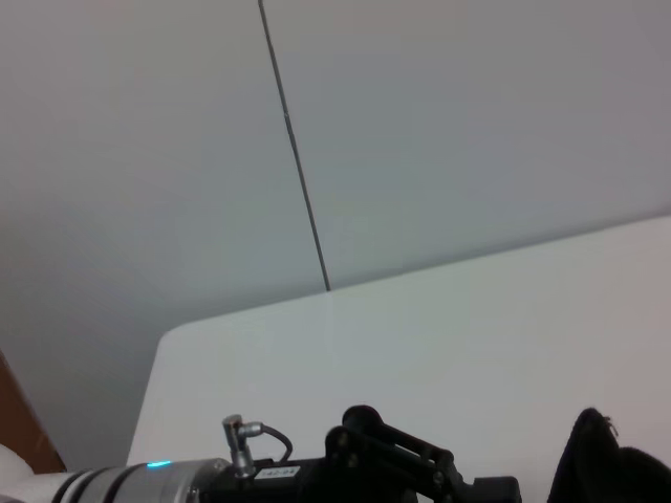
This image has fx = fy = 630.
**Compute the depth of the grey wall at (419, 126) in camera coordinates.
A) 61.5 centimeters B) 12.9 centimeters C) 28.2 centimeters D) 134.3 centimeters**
A) 61.5 centimeters

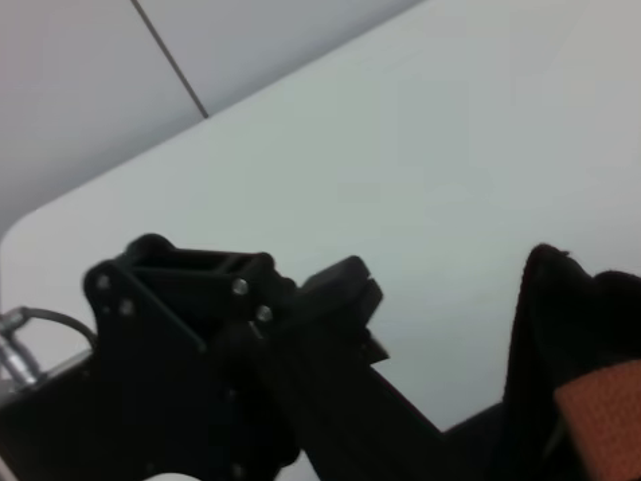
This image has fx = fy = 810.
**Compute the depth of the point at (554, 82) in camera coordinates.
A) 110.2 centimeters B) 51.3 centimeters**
B) 51.3 centimeters

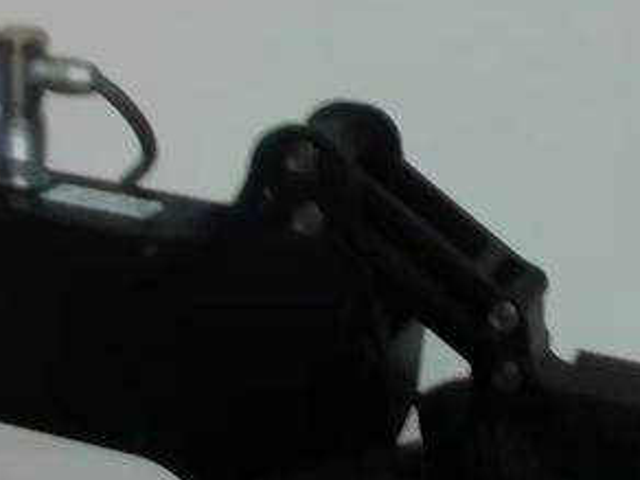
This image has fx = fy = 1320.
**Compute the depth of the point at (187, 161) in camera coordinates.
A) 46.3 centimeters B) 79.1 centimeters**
A) 46.3 centimeters

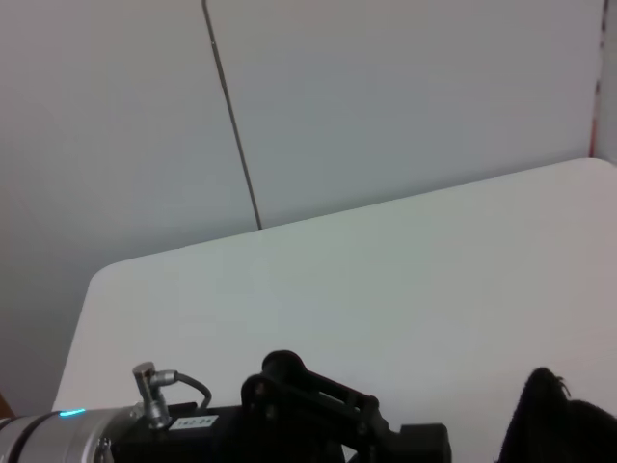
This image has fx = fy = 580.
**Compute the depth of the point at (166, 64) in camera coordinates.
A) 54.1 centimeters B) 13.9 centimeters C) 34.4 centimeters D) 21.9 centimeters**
A) 54.1 centimeters

